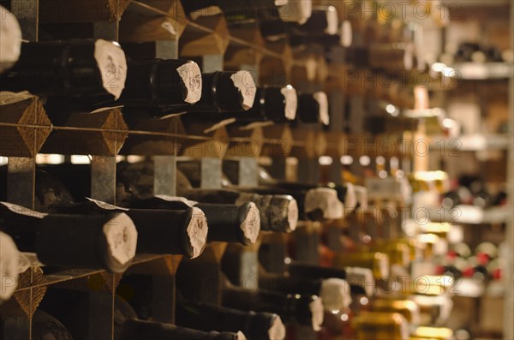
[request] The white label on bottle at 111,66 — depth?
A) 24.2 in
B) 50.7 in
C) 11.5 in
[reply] A
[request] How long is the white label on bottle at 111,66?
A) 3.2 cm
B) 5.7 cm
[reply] A
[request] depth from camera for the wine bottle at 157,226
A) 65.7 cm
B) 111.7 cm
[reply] A
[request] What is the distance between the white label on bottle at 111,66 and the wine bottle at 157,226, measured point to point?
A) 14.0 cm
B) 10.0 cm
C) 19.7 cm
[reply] B
